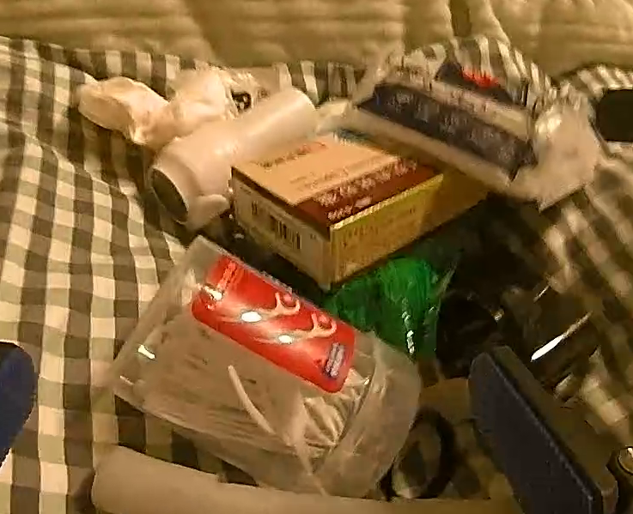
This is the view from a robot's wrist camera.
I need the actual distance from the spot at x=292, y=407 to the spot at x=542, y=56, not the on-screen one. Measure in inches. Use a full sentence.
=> A straight line from the spot at x=292, y=407 to the spot at x=542, y=56 would be 13.4 inches long.
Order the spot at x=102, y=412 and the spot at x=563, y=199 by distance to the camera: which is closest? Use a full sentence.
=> Measured from the camera, the closer of the spot at x=102, y=412 and the spot at x=563, y=199 is the spot at x=102, y=412.
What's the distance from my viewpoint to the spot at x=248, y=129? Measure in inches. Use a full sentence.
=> The spot at x=248, y=129 appears at a camera distance of 10.0 inches.
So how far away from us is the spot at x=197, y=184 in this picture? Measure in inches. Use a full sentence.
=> The distance between the lens and the spot at x=197, y=184 is 9.3 inches.
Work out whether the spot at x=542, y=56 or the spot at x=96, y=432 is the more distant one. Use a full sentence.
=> Of the spot at x=542, y=56 and the spot at x=96, y=432, the more distant from the viewpoint is the spot at x=542, y=56.
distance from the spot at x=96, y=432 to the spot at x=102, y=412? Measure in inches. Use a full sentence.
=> As the crow flies, the spot at x=96, y=432 to the spot at x=102, y=412 is 0.3 inches.
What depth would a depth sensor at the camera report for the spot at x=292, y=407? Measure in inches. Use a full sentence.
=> The spot at x=292, y=407 lies at roughly 5.7 inches from the camera.
